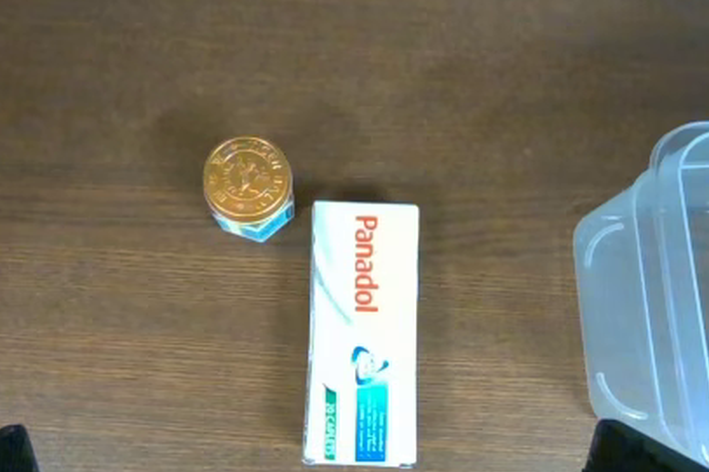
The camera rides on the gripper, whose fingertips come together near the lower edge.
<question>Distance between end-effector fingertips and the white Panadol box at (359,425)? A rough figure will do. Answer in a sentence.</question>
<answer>That's about 6 inches.</answer>
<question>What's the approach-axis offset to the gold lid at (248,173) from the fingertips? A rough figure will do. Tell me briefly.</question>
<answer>Approximately 7 inches.</answer>
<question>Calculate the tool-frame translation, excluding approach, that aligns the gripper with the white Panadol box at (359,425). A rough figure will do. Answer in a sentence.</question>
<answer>The gripper should go 1 inch right and 4 inches down.</answer>
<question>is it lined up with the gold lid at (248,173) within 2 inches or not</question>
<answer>yes</answer>
